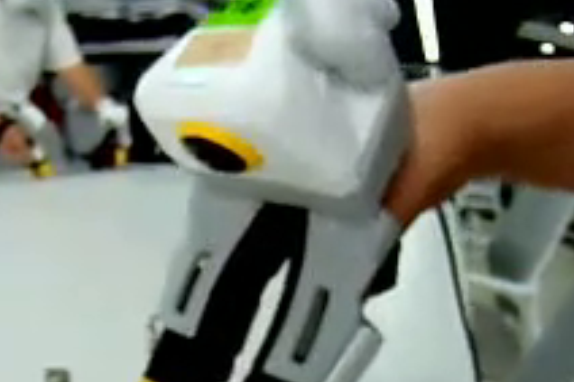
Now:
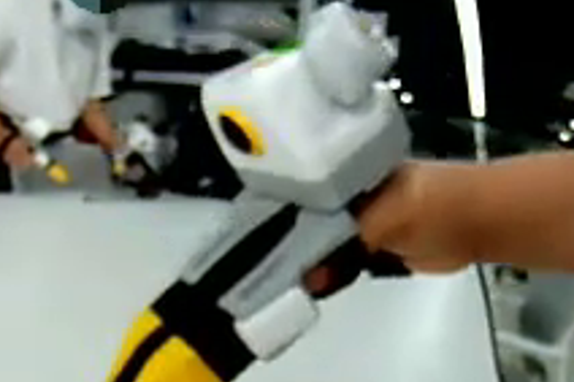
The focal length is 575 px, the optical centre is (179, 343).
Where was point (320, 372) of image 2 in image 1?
hidden
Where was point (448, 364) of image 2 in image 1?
[413, 311]
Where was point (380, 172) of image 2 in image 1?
moved
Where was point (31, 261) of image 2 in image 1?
out of view
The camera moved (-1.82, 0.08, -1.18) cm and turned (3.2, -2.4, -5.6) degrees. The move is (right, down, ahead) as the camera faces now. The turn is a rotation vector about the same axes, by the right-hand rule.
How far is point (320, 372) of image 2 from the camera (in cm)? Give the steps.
Match in image 1: hidden, so can't triangulate
Depth ≈ 48.9 cm
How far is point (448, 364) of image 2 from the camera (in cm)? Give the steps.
Match in image 1: (413, 311)
Lens distortion: too large to triangulate
Depth ≈ 56.1 cm
